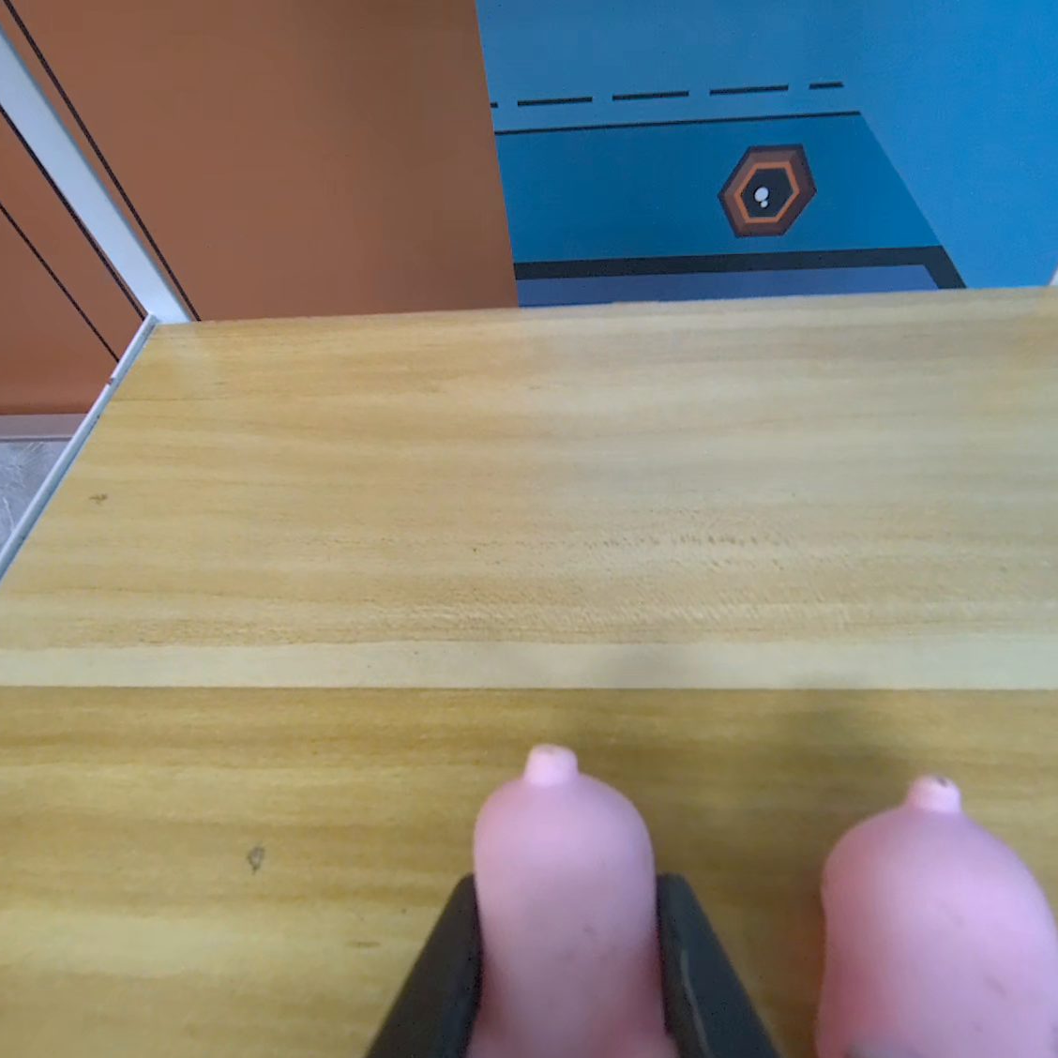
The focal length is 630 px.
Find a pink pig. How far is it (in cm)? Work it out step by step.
Position in the image: (558, 848)
Opposite edges: (480, 932), (655, 945)
Size in pixels = √((655 − 480)² + (945 − 932)²) = 175 px
Real size ≈ 2.2 cm
Distance from the camera = focal length × real size / size in pixels = 630 × 2.2 / 175 = 7.9 cm
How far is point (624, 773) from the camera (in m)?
0.118
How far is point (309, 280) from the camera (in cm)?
37.1
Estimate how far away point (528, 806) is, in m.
0.085
